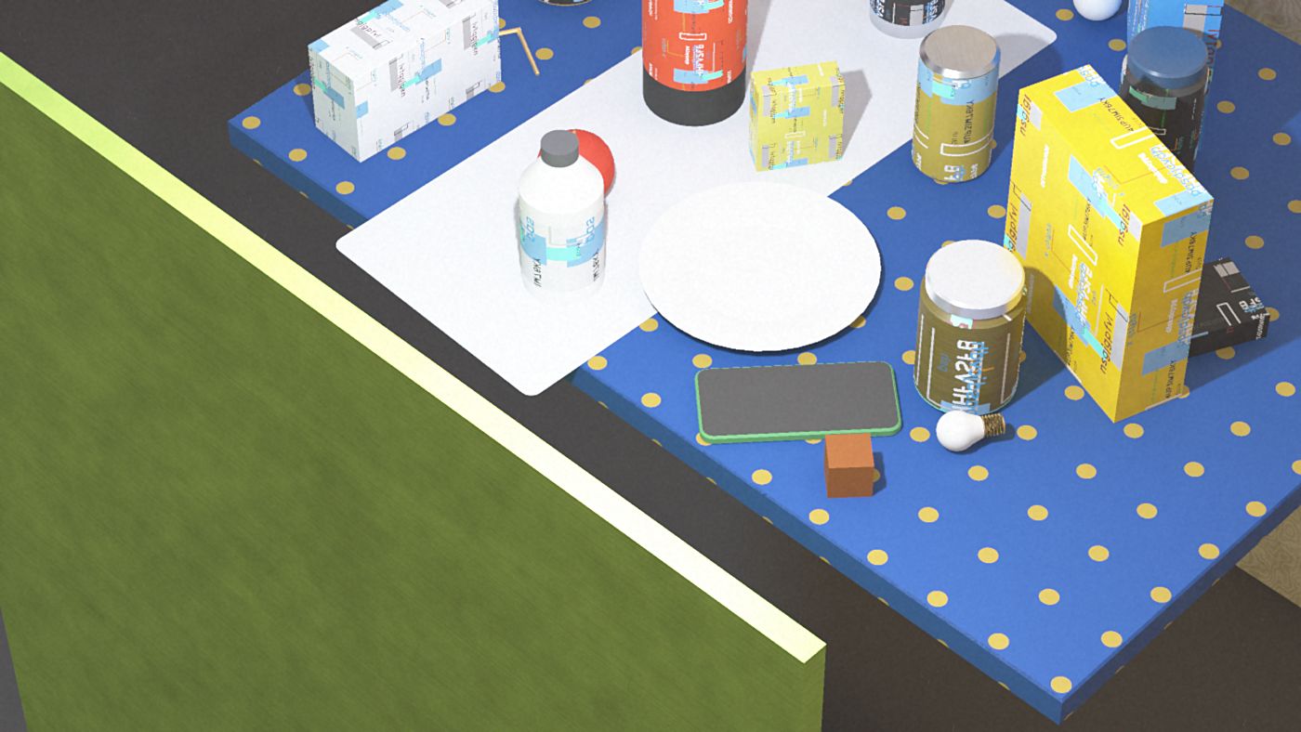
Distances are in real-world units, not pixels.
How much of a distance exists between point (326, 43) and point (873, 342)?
1.707 feet

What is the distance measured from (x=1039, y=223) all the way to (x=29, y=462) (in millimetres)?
842

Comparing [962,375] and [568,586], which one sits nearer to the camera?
[568,586]

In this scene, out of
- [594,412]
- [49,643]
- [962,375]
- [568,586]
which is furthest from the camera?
[594,412]

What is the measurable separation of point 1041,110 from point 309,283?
61.3 cm

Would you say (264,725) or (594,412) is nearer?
(264,725)

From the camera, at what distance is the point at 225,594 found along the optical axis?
261.9 centimetres

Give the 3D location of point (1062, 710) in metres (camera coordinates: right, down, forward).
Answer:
(0.297, 0.248, 2.441)

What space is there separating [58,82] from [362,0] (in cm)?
37.8

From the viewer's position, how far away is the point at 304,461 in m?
2.39

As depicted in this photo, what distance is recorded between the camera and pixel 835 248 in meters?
2.74

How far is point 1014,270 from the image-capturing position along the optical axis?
8.411 ft

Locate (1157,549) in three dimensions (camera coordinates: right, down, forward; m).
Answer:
(0.379, 0.137, 2.531)

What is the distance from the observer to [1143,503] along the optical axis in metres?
2.56

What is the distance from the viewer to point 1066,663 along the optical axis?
2.46m

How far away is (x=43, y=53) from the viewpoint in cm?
399.9

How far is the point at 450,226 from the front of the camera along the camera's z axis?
9.102 feet
